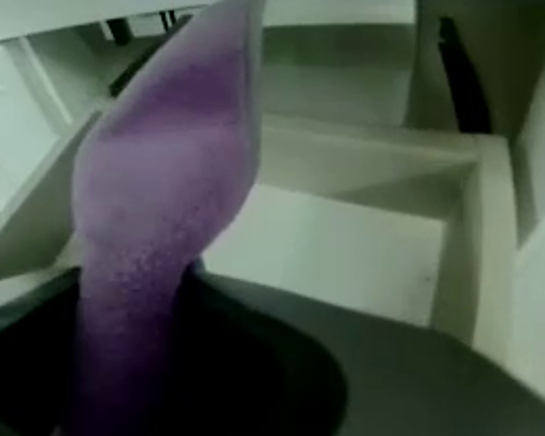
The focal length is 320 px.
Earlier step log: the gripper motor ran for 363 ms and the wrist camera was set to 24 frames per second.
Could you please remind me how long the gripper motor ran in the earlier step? 363 ms
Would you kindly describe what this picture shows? A purple, tapered piece rises from a dark mount in front of a pale, open, box-like compartment with an empty floor, with a few dark parts near the top.
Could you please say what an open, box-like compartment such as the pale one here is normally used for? It is normally used for holding or storing things.
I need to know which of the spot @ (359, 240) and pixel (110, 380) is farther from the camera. the spot @ (359, 240)
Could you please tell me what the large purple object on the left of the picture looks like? A soft, tapered gripper finger
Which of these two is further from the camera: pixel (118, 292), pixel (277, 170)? pixel (277, 170)
